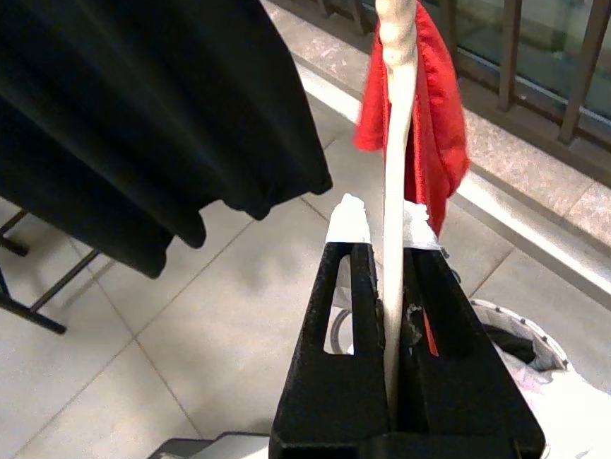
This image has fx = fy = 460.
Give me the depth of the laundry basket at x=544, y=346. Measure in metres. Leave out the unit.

0.659

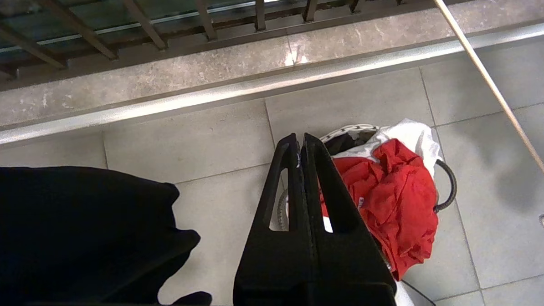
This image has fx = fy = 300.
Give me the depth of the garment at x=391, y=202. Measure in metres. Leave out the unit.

0.666

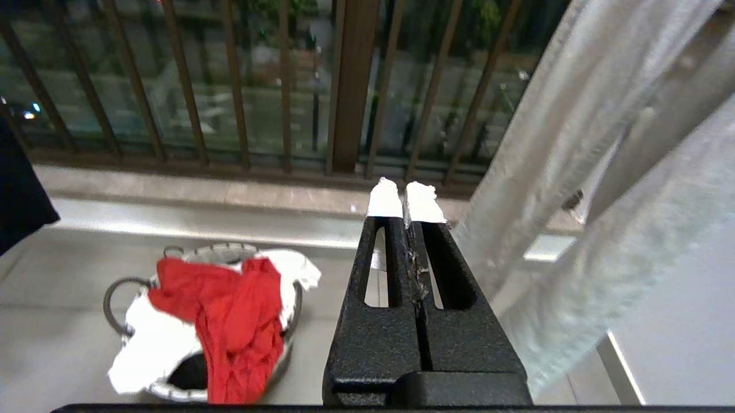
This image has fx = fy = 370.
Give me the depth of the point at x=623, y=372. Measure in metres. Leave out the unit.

1.084

